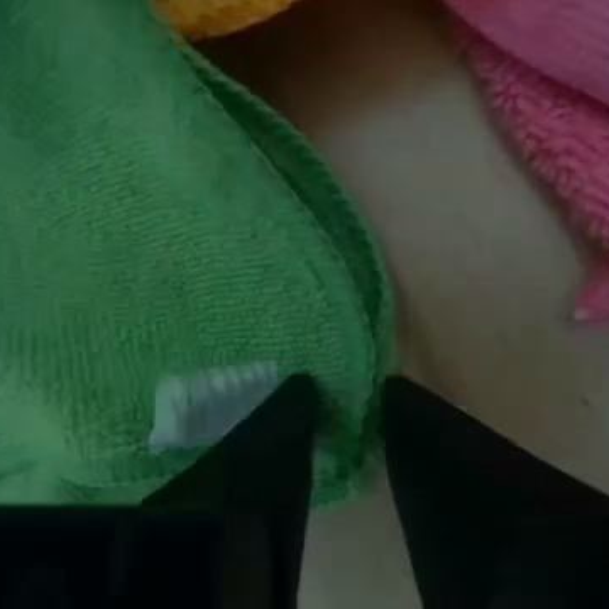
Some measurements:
Relative to where the hand is now, is the green towel near (61, 229) left or right?
Answer: left
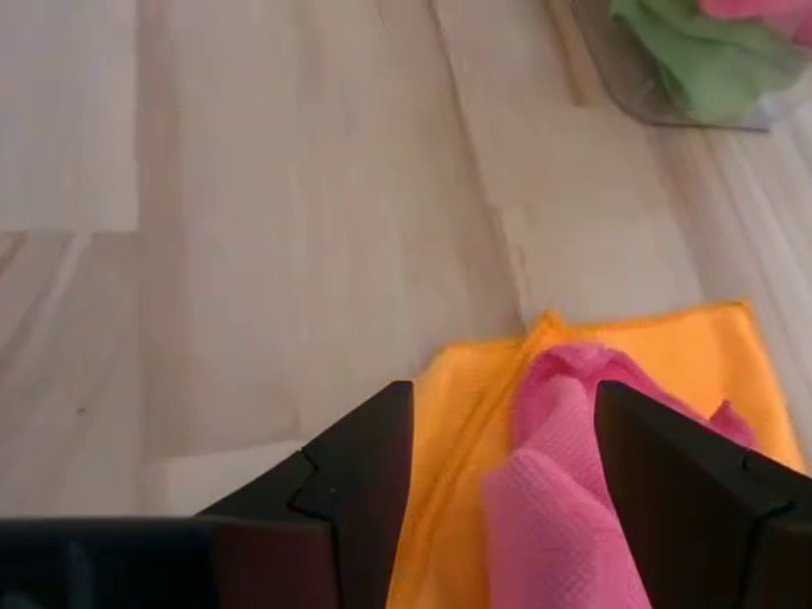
Relative to where the hand is now, is the orange towel near (696, 347) left or right?
Answer: right
